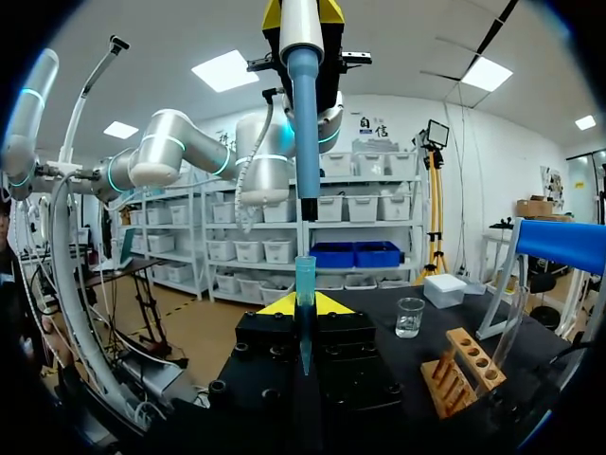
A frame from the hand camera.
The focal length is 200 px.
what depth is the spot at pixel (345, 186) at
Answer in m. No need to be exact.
2.2m.
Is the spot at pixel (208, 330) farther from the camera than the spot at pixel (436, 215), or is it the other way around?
The spot at pixel (436, 215).
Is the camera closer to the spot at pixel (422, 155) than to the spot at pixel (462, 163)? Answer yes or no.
Yes.
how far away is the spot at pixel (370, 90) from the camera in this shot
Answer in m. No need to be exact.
2.1m.
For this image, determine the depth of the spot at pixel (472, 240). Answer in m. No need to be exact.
2.0m.
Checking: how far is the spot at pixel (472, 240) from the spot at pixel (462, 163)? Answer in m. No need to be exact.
1.0m.
